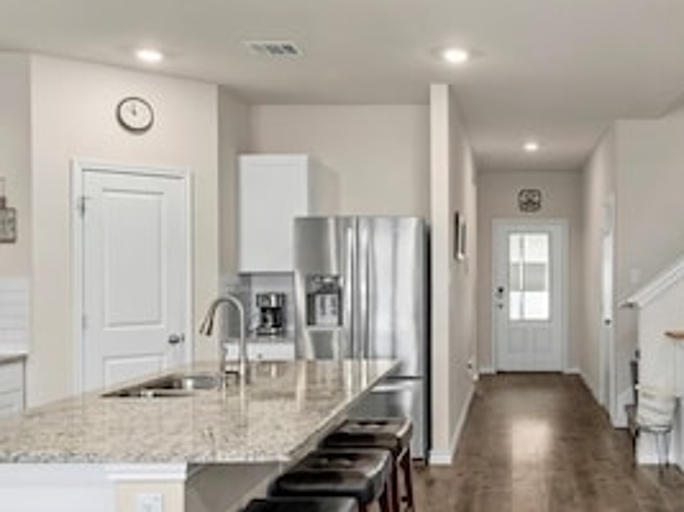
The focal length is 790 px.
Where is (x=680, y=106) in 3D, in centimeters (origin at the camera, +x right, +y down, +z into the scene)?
(290, -130, 646)

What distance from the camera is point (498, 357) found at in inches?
409

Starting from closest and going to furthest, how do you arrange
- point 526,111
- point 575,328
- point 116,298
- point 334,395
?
point 334,395 < point 116,298 < point 526,111 < point 575,328

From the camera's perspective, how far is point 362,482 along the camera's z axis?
2874mm

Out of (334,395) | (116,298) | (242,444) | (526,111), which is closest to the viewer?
(242,444)

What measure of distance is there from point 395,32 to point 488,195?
6.27 metres

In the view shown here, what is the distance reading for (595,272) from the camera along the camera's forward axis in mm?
8216

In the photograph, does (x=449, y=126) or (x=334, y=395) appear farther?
(x=449, y=126)

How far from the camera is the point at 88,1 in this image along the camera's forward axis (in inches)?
167

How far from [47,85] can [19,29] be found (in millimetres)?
569

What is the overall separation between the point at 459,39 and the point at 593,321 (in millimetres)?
4938

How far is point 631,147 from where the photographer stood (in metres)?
6.59

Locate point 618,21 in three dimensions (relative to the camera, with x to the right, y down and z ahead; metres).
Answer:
(1.44, -1.22, 3.99)

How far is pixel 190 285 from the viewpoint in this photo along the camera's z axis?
5.67 m

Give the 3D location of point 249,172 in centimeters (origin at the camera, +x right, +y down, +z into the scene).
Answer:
(-62, -60, 611)

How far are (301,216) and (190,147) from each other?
86cm

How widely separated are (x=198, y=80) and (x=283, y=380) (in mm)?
2957

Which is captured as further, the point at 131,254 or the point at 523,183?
the point at 523,183

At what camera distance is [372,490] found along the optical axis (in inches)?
115

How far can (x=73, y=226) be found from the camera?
17.5 feet

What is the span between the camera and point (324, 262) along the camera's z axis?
5.74 meters

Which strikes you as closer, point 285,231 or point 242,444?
point 242,444

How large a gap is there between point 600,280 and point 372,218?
3186mm
